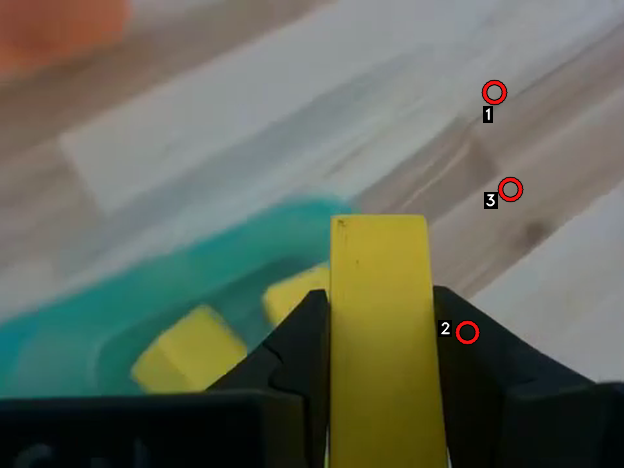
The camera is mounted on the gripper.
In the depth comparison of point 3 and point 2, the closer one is point 2.
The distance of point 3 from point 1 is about 59 millimeters.
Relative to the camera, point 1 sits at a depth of 241 millimeters.
